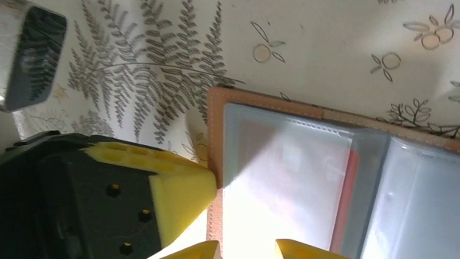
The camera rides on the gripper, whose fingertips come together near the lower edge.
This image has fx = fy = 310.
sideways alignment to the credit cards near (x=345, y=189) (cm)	right 4
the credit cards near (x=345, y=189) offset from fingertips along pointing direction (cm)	3
